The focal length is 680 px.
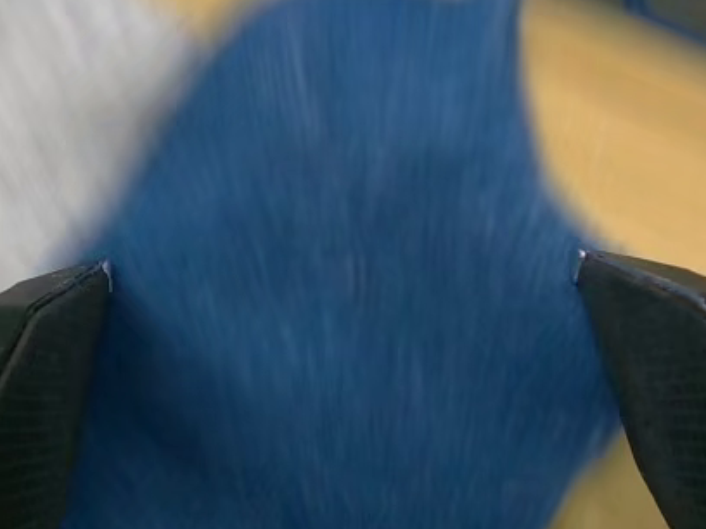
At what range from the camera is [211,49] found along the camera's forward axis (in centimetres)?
11.2

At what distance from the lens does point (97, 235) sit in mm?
98

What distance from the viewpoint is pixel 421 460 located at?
9.8 centimetres

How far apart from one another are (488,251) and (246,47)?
0.051m

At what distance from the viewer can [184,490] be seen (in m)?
0.093

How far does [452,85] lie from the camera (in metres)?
0.110

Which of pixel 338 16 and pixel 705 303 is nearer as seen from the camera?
pixel 705 303

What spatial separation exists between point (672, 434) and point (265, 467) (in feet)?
0.164

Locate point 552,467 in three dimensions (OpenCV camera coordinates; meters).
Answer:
(0.028, 0.028, 0.101)

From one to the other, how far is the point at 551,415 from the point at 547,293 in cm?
1.8

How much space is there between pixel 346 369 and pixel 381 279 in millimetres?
14

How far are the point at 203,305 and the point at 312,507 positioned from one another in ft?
0.103

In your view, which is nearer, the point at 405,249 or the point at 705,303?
the point at 705,303

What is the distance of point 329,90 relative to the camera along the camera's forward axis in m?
0.108

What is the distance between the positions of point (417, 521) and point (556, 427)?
0.024 meters

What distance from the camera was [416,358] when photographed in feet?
0.330

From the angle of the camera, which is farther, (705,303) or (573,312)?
(573,312)

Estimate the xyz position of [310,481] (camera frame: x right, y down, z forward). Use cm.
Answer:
(-0.6, 2.9, 9.5)

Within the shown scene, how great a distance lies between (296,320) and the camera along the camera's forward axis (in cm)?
9.9

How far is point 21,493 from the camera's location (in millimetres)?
75

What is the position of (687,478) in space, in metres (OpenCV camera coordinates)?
(0.034, 0.022, 0.074)
